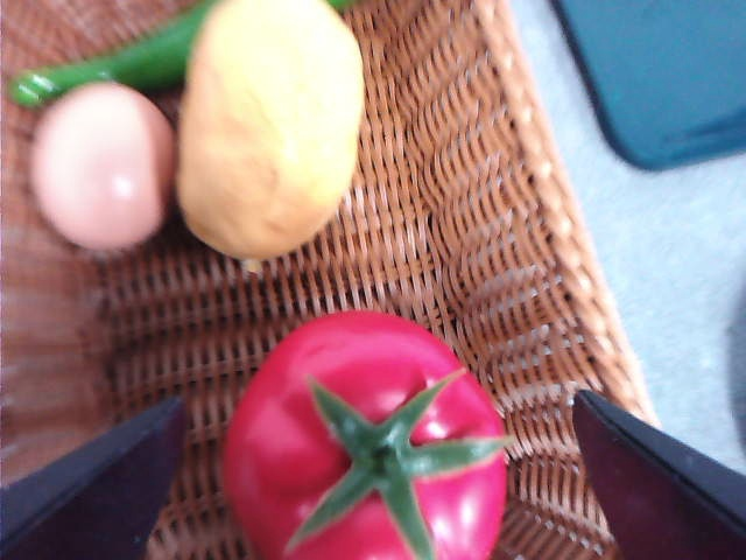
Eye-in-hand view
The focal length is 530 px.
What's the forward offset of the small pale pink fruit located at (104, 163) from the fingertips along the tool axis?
Estimated 68mm.
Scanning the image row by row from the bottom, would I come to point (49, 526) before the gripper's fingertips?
Yes.
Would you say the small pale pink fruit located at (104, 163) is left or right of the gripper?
It's left for the small pale pink fruit located at (104, 163).
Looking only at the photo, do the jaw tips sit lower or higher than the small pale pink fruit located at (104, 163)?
The jaw tips are lower in the photo.
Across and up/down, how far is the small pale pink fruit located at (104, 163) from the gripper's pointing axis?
To center the small pale pink fruit located at (104, 163) on the tool axis, the gripper moves 90mm left and 46mm up.
